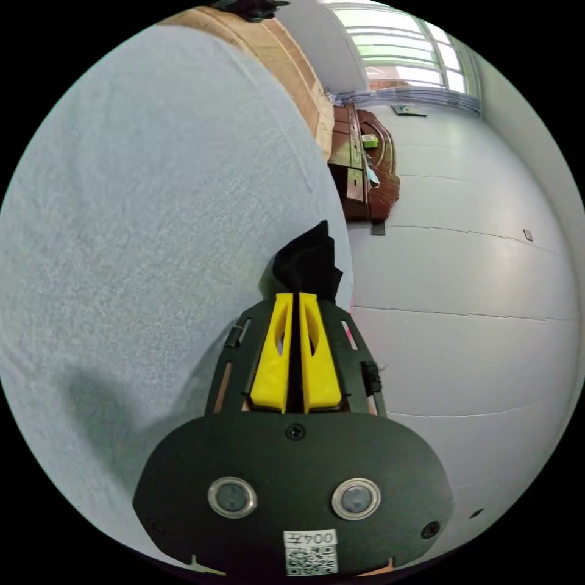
Could you estimate how much farther the point at <373, 156> is from the camera than the point at <316, 448>? A rough figure will do. -> 127 cm.
If I'm looking through this camera, how far away is the point at <418, 211>? A rough figure will do. -> 111 cm.
If I'm looking through this camera, how far away is the point at <368, 290>? A rough figure will do. -> 116 cm.
